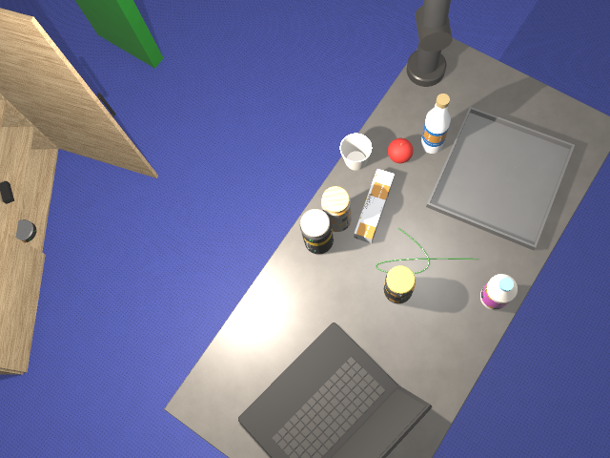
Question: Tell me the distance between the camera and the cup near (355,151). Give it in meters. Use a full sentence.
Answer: The depth of the cup near (355,151) is 1.65 m.

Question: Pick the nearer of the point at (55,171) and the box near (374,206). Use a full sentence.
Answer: Between the point at (55,171) and the box near (374,206), the one closer to the camera is the box near (374,206).

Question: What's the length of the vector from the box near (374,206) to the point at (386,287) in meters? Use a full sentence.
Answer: Measured in 3D, the distance from the box near (374,206) to the point at (386,287) is 0.23 m.

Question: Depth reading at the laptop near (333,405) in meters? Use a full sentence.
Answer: From the lens, the laptop near (333,405) is about 1.45 m away.

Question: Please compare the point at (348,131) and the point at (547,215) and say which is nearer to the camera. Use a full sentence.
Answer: Looking at the point at (348,131) and the point at (547,215), the camera sits closer to the point at (547,215).

